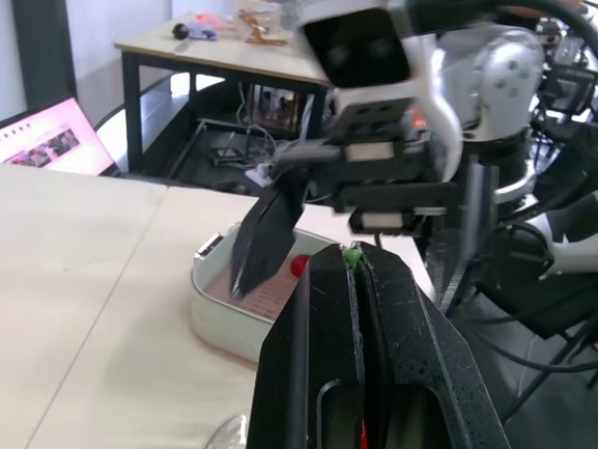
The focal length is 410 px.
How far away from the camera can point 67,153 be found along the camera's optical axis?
0.922 metres

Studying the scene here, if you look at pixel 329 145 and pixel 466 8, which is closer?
pixel 466 8

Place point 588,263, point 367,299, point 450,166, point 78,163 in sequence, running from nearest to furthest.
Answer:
point 367,299 < point 450,166 < point 588,263 < point 78,163

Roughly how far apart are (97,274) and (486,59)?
0.432 meters

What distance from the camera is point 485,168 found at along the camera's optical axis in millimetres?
169

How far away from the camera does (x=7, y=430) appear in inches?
12.10

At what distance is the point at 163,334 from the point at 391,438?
1.250 ft

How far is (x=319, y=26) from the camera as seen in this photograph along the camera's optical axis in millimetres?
157

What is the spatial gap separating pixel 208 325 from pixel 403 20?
0.307 metres

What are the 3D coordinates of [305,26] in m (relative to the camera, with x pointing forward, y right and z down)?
(0.158, 0.003, -0.077)

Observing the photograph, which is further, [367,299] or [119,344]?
[119,344]

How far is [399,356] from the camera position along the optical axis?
60mm

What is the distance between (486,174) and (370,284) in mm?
119

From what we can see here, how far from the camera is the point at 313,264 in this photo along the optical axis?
0.081 metres

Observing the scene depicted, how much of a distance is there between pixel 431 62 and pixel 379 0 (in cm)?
4.0

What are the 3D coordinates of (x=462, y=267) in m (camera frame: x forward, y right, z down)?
(0.150, 0.061, 0.016)

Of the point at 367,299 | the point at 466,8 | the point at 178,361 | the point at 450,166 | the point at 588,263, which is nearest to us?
the point at 367,299

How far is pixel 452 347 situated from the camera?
2.46 inches

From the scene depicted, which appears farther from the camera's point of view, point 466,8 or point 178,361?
point 178,361

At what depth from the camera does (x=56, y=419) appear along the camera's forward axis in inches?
12.60

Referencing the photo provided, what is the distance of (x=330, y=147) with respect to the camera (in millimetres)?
187

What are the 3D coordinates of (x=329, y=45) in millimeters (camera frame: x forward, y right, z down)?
(162, 12, -71)

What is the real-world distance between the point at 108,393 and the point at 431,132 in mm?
330
